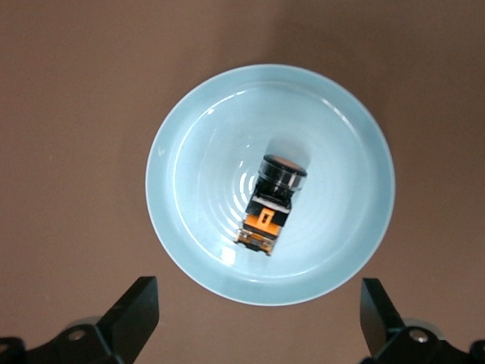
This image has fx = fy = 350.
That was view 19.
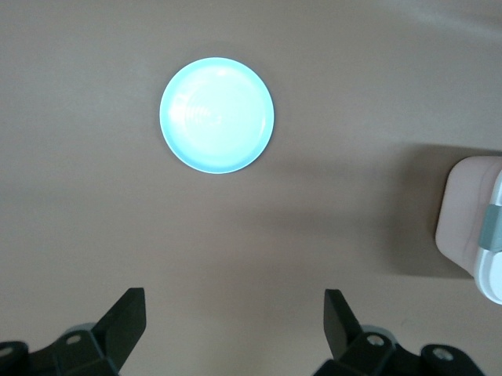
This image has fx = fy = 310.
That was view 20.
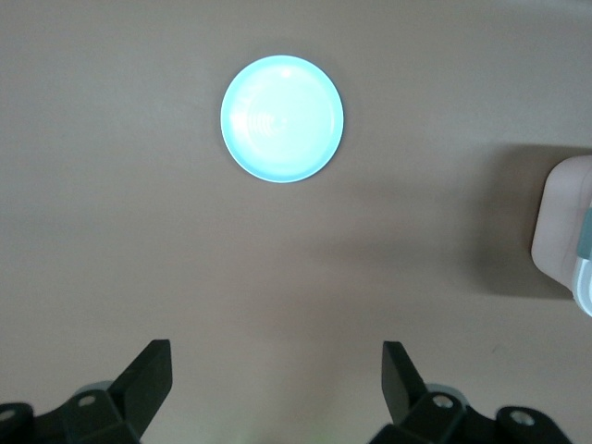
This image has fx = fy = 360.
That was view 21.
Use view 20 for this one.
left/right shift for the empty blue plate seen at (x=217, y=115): 5.0 centimetres left
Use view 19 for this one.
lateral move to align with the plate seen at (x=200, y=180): 5.3 centimetres left
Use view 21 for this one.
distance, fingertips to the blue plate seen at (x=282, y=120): 44.6 centimetres
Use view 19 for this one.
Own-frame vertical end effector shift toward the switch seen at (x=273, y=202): up
